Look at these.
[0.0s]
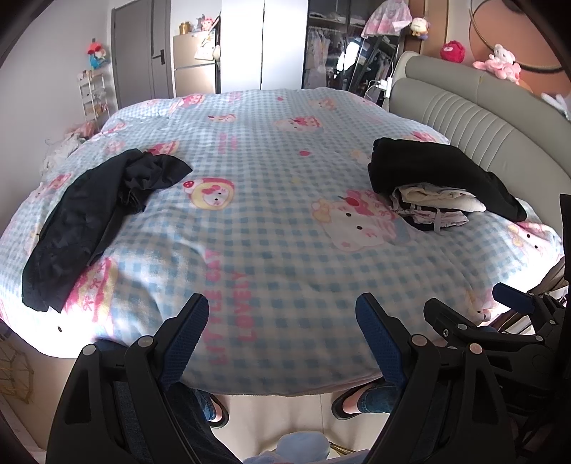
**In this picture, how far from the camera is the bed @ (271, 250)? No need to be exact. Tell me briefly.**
0.36 m.

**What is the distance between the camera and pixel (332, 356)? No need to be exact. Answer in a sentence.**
I'd say 0.25 m.

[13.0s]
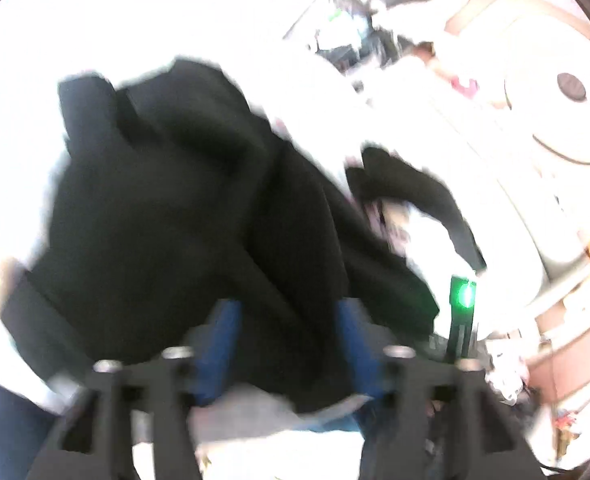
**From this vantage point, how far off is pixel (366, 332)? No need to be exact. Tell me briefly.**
Approximately 0.09 m.

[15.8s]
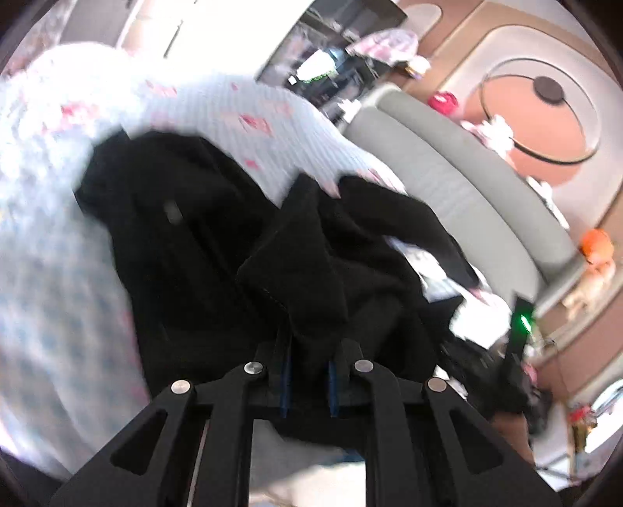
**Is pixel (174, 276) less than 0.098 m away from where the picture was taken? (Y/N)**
N

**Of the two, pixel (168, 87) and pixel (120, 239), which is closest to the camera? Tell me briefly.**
Should be pixel (120, 239).

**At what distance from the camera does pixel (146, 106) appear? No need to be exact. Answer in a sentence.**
It's 0.40 m away.

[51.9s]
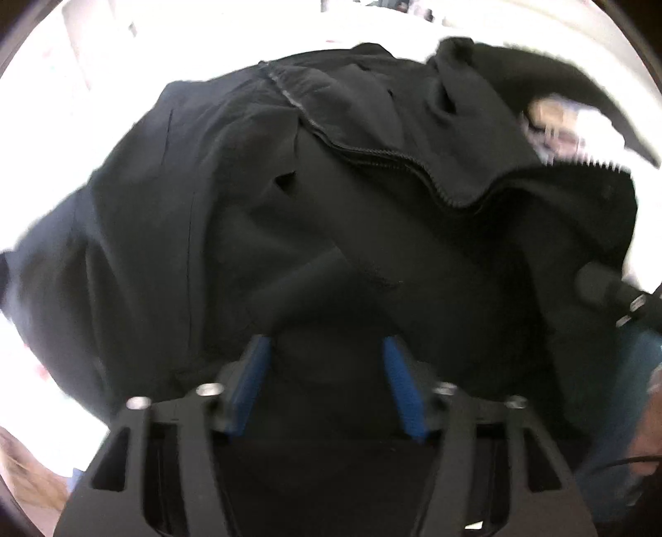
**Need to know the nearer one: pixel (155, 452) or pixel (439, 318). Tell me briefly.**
pixel (155, 452)

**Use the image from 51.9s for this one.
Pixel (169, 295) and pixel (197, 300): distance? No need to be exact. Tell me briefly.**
roughly 0.03 m

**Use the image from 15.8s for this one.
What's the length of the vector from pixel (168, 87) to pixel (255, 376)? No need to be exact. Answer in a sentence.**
It's about 0.83 m.

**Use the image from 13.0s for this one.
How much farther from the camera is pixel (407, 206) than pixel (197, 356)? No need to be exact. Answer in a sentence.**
The gap is 0.37 m.

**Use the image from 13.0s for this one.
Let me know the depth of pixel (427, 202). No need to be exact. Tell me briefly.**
Maybe 0.45 m.

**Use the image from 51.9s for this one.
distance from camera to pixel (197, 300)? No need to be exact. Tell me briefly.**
Depth: 0.15 m.

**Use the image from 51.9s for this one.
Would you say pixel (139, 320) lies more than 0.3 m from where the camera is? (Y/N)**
N

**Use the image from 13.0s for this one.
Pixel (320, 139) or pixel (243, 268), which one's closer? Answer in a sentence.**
Pixel (243, 268) is the nearer one.

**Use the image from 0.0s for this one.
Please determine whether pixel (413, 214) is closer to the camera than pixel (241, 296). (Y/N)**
N

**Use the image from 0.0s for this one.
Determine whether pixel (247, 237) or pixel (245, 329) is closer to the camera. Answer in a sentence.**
Pixel (245, 329) is nearer the lens.

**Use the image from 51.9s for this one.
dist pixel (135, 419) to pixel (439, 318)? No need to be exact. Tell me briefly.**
Approximately 0.17 m.

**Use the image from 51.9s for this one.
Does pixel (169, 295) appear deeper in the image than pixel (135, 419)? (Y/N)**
Y

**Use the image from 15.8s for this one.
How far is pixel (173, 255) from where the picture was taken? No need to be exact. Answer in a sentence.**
It's about 0.19 m away.

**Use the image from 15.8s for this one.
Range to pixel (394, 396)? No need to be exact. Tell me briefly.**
Maybe 0.06 m.

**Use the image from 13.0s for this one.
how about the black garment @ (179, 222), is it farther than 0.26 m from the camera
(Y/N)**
N

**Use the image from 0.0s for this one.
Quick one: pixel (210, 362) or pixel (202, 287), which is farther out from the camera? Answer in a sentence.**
Pixel (202, 287) sits farther back.

